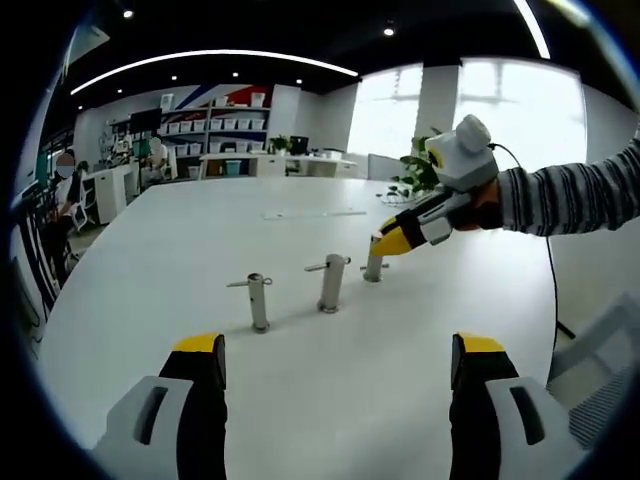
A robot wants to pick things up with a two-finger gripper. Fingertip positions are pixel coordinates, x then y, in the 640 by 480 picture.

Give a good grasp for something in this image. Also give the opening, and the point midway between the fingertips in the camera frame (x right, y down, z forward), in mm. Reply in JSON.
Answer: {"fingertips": [[305, 275], [351, 295]], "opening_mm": 55, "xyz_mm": [-6, 42, 216]}

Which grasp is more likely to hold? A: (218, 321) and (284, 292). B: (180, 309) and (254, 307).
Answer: A

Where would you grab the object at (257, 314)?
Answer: [[215, 296], [295, 312]]

